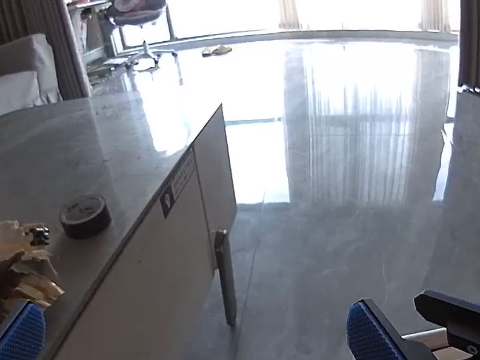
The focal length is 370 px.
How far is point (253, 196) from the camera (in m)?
1.107
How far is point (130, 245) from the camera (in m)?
0.334
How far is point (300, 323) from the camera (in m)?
0.681
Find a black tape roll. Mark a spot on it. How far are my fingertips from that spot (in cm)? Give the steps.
Where the fingertips would meet: at (192, 301), depth ≈ 13.1 cm
Black tape roll: at (85, 217), depth ≈ 32.8 cm
Forward = object depth − fingertip depth = 32.8 − 13.1 = 19.7 cm
Right of the fingertips ≈ -9.7 cm
Down from the fingertips ≈ -2.3 cm
Straight-line distance = √(forward² + right² + down²) = √(19.7² + (-9.7)² + (-2.3)²) = 22.1 cm
